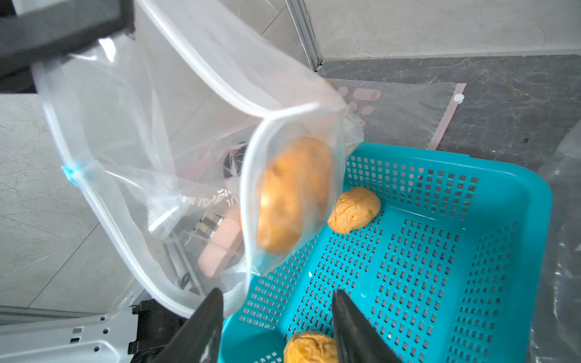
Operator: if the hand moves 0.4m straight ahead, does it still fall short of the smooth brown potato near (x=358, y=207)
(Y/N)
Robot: N
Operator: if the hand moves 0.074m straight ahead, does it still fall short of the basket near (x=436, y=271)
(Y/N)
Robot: Y
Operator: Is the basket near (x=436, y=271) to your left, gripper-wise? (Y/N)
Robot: N
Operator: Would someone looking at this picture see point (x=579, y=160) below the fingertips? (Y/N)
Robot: N
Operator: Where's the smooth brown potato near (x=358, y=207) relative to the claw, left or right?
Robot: right
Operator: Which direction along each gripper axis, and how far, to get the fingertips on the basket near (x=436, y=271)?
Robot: right: 0.212m, then down: 0.138m, then forward: 0.136m
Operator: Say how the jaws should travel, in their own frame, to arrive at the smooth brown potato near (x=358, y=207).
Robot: right: 0.122m, then down: 0.090m, then forward: 0.211m
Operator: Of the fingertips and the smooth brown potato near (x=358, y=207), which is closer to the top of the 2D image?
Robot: the smooth brown potato near (x=358, y=207)
